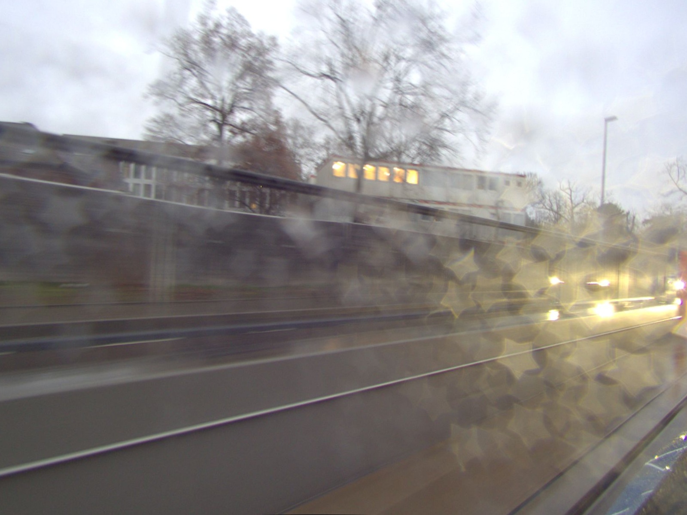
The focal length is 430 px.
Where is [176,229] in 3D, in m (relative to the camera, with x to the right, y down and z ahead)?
(-4.25, -0.68, 10.58)

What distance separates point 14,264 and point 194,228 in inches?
155

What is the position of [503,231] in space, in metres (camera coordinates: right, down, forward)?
(13.19, -2.07, 36.26)

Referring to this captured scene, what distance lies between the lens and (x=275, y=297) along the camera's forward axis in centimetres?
1081

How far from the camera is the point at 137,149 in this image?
194cm

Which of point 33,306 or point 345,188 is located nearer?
point 33,306

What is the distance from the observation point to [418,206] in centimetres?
3419

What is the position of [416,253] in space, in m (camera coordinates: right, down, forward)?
(2.93, -0.15, 17.39)

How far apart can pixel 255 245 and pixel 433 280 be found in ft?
28.9

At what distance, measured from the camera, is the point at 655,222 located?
67058 millimetres

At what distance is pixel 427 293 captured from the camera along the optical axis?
1488 centimetres

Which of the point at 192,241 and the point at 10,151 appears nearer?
the point at 192,241

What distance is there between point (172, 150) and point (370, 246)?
8.35 meters

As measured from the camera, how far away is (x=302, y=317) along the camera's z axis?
29.8ft

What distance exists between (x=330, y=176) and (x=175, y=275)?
23.4m

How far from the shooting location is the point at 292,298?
36.1ft

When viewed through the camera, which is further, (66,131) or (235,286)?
(235,286)

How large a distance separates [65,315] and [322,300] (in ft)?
19.0

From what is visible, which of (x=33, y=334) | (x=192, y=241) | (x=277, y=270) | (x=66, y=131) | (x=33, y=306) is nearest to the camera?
(x=66, y=131)

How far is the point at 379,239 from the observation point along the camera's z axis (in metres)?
15.8

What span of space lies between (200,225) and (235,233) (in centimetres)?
105

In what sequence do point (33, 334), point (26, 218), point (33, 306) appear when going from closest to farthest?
point (33, 334) → point (33, 306) → point (26, 218)

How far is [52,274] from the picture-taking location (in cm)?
873
